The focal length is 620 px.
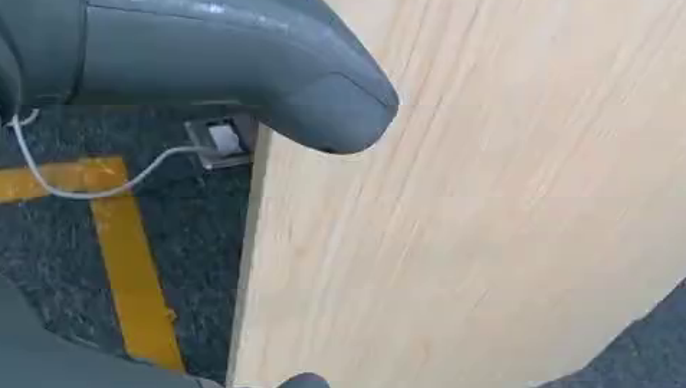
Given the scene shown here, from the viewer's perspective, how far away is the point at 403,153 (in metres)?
0.326

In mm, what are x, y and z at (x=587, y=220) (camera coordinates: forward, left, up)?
(471, -191, -21)

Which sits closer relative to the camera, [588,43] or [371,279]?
[588,43]

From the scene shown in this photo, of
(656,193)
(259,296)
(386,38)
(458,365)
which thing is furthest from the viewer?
(458,365)

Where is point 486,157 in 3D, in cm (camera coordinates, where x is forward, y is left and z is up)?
(35.6, -8.3, 2.1)

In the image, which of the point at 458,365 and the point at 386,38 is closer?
the point at 386,38

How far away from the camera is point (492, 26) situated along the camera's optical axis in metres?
0.282

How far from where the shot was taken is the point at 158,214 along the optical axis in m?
0.903

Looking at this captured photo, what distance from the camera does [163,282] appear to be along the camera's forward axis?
32.99 inches

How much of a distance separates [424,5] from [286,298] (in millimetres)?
206

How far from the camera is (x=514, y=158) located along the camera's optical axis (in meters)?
0.368

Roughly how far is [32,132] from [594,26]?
86.3cm

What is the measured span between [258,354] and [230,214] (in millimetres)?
512

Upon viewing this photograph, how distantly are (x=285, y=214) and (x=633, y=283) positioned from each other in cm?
46.5

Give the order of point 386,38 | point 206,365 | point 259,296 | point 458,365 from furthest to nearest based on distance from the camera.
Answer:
point 206,365, point 458,365, point 259,296, point 386,38

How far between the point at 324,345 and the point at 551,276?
215 mm

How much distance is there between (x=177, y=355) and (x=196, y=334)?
3.6cm

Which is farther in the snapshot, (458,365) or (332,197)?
(458,365)

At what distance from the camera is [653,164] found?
1.459 feet

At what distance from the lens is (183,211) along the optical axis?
915 mm

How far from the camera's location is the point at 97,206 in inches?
35.16

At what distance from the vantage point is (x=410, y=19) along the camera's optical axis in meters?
0.261

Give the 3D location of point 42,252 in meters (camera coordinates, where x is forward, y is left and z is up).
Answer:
(0.834, 0.385, -0.077)
